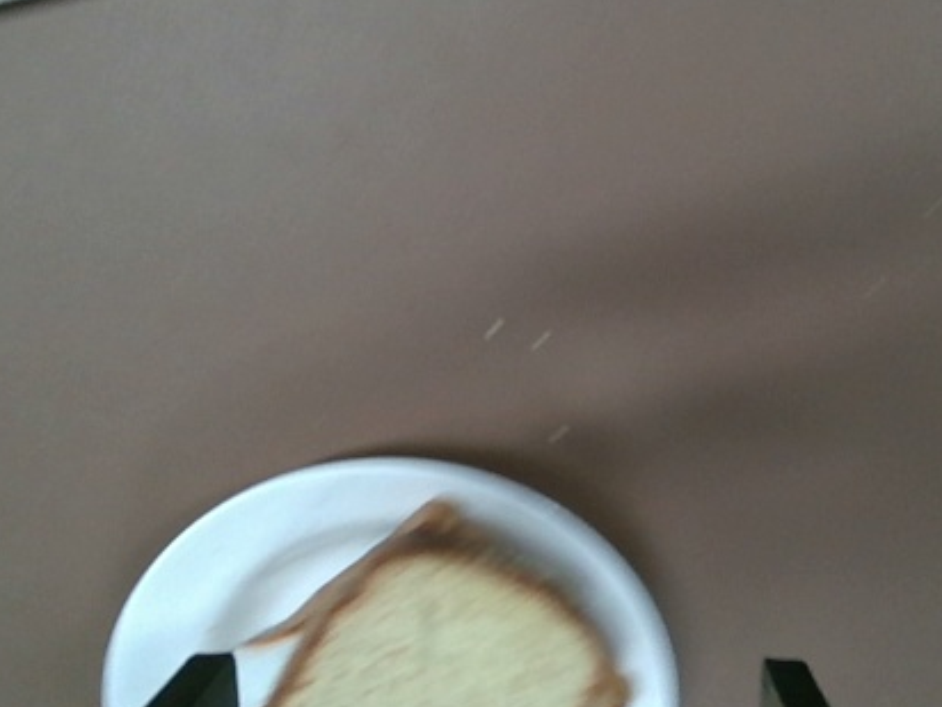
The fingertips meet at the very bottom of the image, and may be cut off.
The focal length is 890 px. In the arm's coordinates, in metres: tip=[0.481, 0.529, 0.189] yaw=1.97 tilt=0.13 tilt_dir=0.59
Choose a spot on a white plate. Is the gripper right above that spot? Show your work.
White plate: pixel (616, 607)
Going straight down, the gripper lands at: (521, 389)
Offset right in the image: about 0.035 m
Offset up in the image: about -0.079 m
Image right, in the arm's axes = (cos(yaw), sin(yaw)) = (cos(1.97), sin(1.97)) = (-0.389, 0.921)
Image up, in the arm's axes = (-sin(yaw), cos(yaw)) = (-0.921, -0.389)
Move = offset right * image right + offset up * image up = 0.035 * (-0.389, 0.921) + (-0.079) * (-0.921, -0.389) = (0.059, 0.063) m
Goal = tip + move = (0.481, 0.529) + (0.059, 0.063) = (0.540, 0.592) m
Distance to move = sqrt(0.059^2 + 0.063^2) = 0.086 m
Lined up (within 0.02 m)? 0.086 >= 0.02, so no
